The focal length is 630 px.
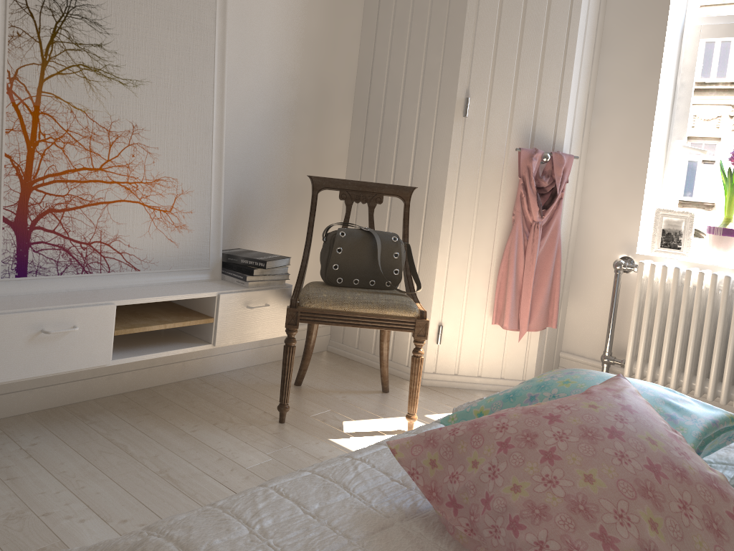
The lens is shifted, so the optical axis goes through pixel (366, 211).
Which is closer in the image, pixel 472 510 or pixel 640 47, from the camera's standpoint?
pixel 472 510

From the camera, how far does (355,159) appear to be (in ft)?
10.4

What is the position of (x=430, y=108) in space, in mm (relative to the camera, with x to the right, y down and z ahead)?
(290, -471, 2895)

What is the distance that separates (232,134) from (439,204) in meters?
0.96

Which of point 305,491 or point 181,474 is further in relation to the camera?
point 181,474

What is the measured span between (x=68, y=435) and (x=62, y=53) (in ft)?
3.99

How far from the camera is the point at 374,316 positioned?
7.54 feet

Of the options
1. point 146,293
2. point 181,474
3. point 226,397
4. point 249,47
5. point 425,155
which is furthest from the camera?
point 425,155

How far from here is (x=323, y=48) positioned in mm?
2993

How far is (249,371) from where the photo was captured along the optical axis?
280 cm

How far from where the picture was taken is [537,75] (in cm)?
283

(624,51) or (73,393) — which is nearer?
(73,393)

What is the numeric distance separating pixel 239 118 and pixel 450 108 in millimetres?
926

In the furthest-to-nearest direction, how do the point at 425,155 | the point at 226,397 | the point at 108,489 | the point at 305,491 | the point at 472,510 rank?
the point at 425,155, the point at 226,397, the point at 108,489, the point at 305,491, the point at 472,510

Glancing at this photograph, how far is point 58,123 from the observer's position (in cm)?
202

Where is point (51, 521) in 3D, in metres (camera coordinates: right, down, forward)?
(-0.77, 0.76, 1.54)

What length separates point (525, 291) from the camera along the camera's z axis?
283 centimetres

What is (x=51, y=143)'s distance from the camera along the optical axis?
2.00 meters

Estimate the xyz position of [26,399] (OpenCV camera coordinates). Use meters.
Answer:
(-1.14, 0.63, 2.13)

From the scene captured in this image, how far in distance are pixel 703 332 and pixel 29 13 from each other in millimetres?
2733

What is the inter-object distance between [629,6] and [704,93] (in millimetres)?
545

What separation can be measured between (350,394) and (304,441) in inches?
20.3

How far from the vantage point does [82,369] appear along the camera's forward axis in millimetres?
1933
